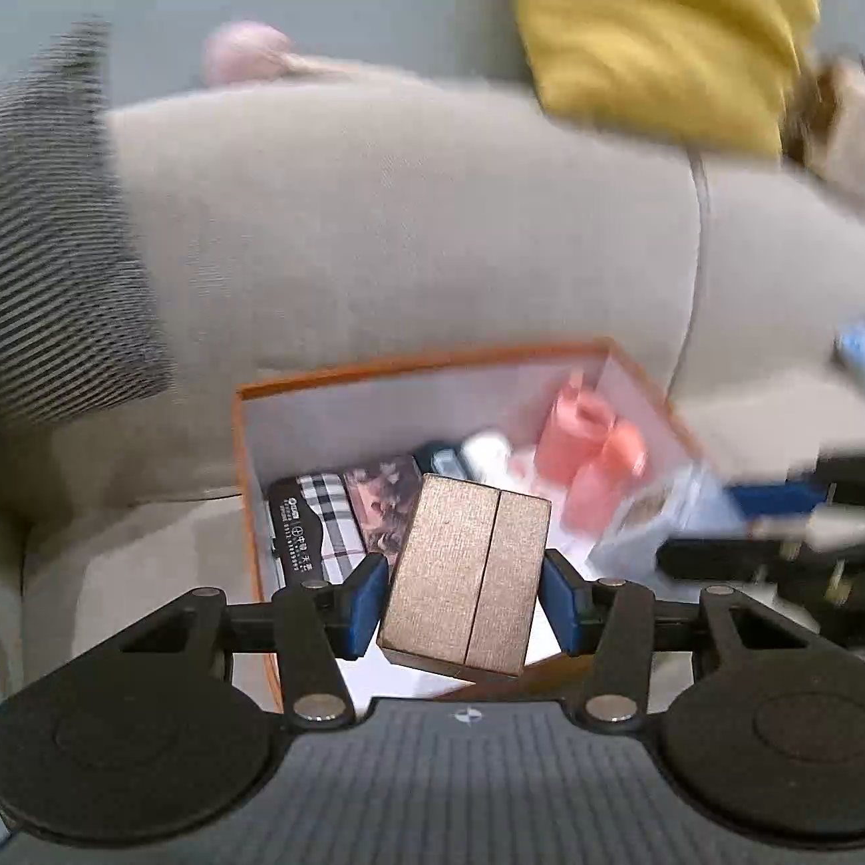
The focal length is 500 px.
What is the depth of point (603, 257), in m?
0.426
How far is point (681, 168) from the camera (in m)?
0.432
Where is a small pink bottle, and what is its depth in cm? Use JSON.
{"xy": [607, 478], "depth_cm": 34.6}
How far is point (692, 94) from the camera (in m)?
0.374
